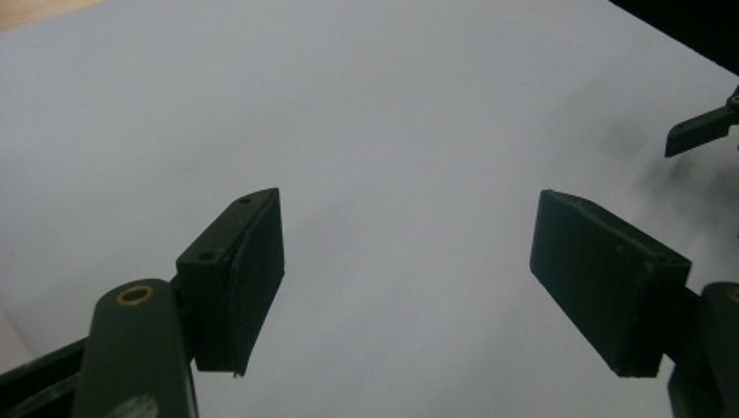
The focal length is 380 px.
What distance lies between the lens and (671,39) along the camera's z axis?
0.41 metres

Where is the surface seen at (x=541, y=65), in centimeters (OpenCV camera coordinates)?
(15.6, -13.1, 34.1)

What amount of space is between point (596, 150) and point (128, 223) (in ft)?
1.08

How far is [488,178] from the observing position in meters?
0.26

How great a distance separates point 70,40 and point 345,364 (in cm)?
27.9

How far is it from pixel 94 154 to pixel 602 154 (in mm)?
352

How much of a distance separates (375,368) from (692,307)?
0.478 feet

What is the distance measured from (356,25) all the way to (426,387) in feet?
0.92

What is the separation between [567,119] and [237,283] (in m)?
0.32

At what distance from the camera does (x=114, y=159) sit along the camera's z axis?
0.713ft

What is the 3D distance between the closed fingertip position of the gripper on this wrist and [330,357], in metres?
0.11

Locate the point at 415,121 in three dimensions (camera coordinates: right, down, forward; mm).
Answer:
(34, -65, 277)

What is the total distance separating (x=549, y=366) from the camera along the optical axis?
203 millimetres

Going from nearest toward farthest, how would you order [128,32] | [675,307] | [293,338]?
[675,307] → [293,338] → [128,32]

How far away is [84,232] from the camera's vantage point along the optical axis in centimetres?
19.4

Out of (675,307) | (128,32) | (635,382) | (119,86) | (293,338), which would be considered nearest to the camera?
(675,307)

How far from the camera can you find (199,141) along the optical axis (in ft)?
0.77

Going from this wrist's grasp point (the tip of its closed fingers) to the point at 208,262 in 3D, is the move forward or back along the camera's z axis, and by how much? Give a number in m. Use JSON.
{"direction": "back", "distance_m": 0.045}

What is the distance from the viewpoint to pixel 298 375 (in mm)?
179

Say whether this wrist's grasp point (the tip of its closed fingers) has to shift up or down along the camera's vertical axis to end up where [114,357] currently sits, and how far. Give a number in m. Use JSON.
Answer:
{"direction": "down", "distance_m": 0.019}

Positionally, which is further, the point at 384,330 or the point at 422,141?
the point at 422,141

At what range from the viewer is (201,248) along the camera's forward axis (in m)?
0.07

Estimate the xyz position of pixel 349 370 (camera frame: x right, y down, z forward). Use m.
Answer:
(-0.010, 0.078, 0.184)

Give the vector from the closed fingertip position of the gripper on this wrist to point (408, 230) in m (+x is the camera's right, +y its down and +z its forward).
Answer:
(0.014, 0.011, 0.117)

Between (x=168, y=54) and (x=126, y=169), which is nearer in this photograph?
(x=126, y=169)

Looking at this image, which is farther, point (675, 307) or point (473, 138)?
point (473, 138)

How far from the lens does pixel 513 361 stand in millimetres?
201
